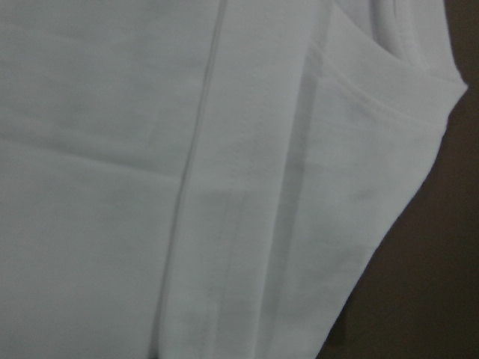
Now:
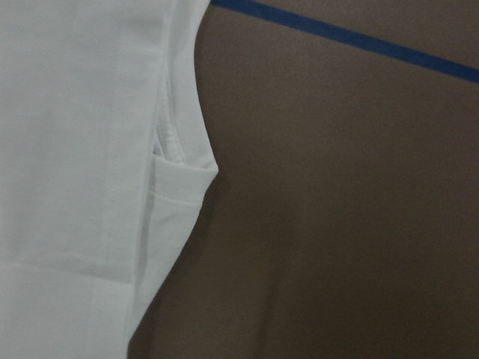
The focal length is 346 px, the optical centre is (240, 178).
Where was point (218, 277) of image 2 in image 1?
[451, 222]
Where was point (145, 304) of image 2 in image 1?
[375, 249]
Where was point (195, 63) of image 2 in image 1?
out of view
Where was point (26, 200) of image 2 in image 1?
[249, 108]
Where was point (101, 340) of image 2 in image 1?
[325, 291]
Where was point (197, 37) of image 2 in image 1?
out of view
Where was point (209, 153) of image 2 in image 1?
[454, 68]
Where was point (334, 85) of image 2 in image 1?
out of view
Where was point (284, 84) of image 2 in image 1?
out of view
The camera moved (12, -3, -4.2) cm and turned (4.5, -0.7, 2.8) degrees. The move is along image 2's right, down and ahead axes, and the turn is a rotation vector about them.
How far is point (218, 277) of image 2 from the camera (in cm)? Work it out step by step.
Match in image 1: (451, 222)
Lens distortion: small
With the camera's turn undone = (451, 222) rotated by (-4.5, 0.7, -2.8) degrees = (462, 240)
Disparity in x = 462 - 218 = 244 px
Pixels from centre = 462 - 240 = 222 px
Depth = (focal length · move right - pixels from centre · move ahead) / disparity = (346 · 12 - 222 · (-4.2)) / 244 = (4152 - (-932.4)) / 244 = 5084.4 / 244 = 20.8 cm
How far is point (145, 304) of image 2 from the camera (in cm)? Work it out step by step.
Match in image 1: (375, 249)
Lens distortion: small
With the camera's turn undone = (375, 249) rotated by (-4.5, 0.7, -2.8) degrees = (387, 271)
Disparity in x = 387 - 145 = 242 px
Pixels from centre = 387 - 240 = 147 px
Depth = (focal length · move right - pixels from centre · move ahead) / disparity = (346 · 12 - 147 · (-4.2)) / 242 = (4152 - (-617.4)) / 242 = 4769.4 / 242 = 19.7 cm
